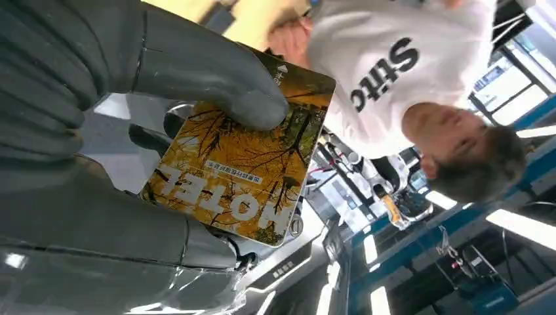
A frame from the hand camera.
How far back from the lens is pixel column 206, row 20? 45.6 centimetres
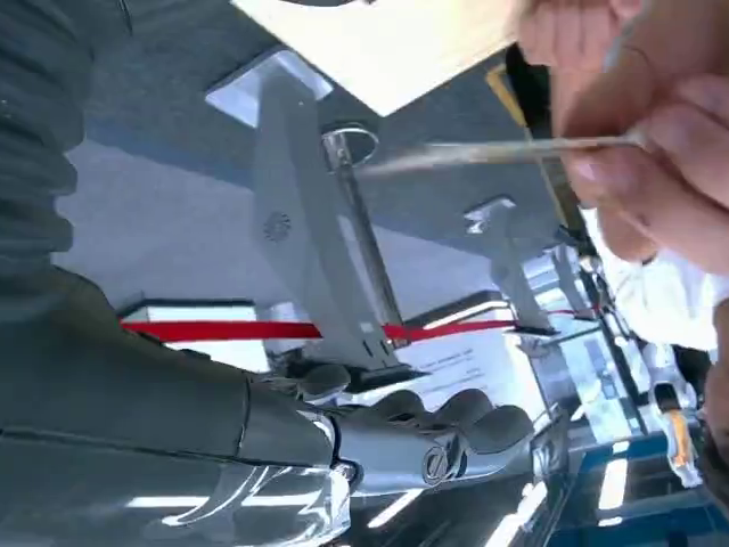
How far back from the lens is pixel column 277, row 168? 156.9 centimetres
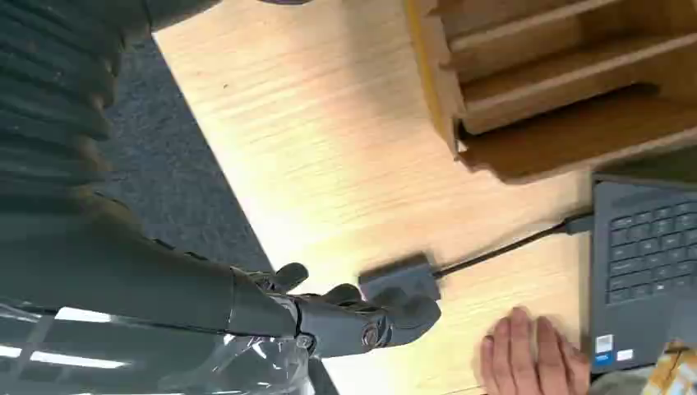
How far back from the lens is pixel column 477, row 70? 27.2 centimetres
